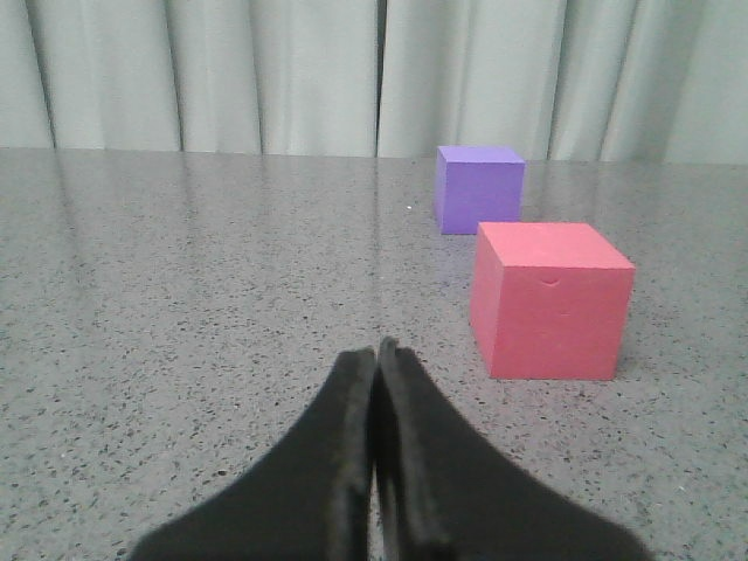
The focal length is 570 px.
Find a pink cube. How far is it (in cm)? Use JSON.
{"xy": [552, 283], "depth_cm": 26.0}
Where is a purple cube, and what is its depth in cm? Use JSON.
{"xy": [479, 178], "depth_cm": 44.7}
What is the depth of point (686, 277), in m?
0.397
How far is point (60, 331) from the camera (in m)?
0.312
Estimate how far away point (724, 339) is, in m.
0.321
